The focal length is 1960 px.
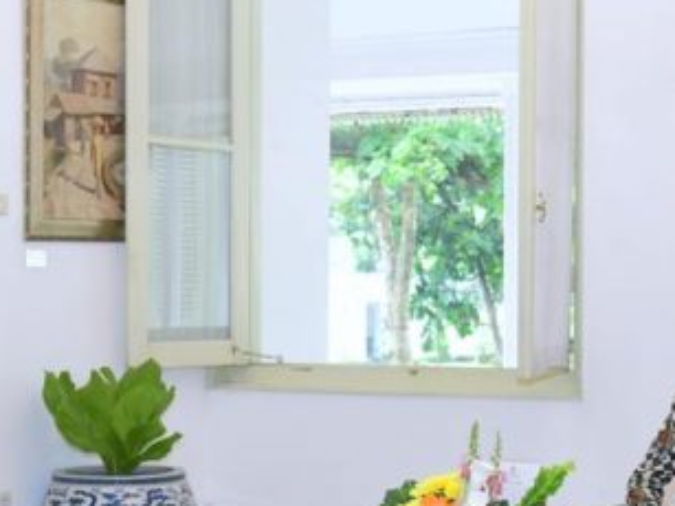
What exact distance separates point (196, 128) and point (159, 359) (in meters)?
0.97

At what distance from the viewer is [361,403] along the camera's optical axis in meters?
8.04

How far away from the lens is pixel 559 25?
7372mm

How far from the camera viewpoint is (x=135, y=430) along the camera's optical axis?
23.6 ft

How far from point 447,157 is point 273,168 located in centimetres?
298

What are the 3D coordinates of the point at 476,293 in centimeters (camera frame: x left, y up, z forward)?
(-84, -25, 1188)

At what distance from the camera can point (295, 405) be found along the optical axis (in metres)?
8.20

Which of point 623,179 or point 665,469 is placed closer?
point 665,469

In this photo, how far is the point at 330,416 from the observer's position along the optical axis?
811 centimetres

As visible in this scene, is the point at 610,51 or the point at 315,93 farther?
the point at 315,93

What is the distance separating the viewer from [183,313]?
7965mm

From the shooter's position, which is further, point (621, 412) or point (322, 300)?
point (322, 300)

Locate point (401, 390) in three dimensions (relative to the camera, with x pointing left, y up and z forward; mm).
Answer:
(-258, -557, 7927)

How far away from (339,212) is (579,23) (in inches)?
192

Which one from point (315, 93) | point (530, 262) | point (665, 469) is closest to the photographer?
point (665, 469)

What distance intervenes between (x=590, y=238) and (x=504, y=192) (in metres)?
4.46

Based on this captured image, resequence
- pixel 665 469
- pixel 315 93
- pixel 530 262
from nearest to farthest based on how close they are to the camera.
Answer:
pixel 665 469
pixel 530 262
pixel 315 93

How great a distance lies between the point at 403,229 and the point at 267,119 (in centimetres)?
320

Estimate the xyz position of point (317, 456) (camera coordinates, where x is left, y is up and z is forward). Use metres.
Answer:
(0.08, -0.85, 8.15)

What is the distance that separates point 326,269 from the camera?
376 inches

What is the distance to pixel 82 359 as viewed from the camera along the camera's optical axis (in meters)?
7.67

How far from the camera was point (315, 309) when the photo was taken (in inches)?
379

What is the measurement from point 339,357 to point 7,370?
4.68 meters
